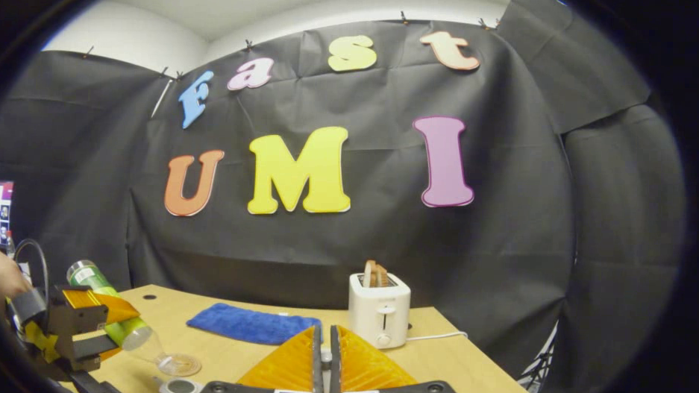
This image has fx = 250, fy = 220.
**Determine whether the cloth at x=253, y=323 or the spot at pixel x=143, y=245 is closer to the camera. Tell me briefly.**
Looks like the cloth at x=253, y=323.

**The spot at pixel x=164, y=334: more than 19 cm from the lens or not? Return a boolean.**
true

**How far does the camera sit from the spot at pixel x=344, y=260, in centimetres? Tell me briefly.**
69.5 cm, roughly.

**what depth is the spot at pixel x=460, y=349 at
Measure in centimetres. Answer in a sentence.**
I'd estimate 40.3 cm.

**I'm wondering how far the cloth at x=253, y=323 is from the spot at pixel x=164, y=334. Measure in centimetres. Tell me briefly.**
Around 26.3 cm, point to point.

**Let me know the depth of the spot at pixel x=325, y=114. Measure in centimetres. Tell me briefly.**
Looks like 79.7 cm.

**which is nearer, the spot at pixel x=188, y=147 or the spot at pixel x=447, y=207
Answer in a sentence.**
The spot at pixel x=447, y=207 is closer to the camera.

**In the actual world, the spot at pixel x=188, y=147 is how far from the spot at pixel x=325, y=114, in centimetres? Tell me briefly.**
62.5 cm or so.

